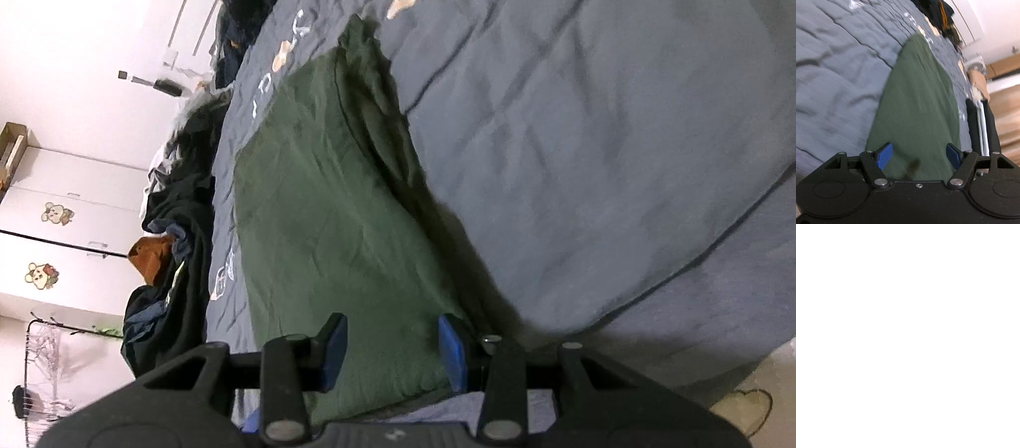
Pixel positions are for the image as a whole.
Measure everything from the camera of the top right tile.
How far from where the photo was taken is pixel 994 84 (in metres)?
1.63

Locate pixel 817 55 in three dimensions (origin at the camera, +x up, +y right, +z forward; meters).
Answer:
(0.063, -0.103, 0.107)

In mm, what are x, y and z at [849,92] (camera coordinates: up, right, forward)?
(23, -67, 135)

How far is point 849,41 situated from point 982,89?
172.8cm

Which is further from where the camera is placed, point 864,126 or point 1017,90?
point 1017,90

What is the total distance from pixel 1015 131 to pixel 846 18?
1666mm

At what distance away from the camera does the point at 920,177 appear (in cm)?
17.1

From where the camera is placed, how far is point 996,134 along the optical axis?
21.85 inches

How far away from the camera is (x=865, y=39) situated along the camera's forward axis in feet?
0.59

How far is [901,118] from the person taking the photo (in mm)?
168

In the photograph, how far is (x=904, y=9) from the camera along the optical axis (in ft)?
1.25

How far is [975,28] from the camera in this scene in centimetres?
135.1

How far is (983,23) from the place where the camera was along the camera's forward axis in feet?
4.19

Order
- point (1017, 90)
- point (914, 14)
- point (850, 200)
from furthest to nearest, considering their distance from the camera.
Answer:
point (1017, 90) > point (914, 14) > point (850, 200)

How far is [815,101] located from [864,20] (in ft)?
0.61

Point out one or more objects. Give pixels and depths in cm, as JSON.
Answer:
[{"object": "grey quilted bedcover", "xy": [826, 68], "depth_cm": 11.7}]

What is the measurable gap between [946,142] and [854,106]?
19.1 centimetres

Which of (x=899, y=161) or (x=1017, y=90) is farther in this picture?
(x=1017, y=90)
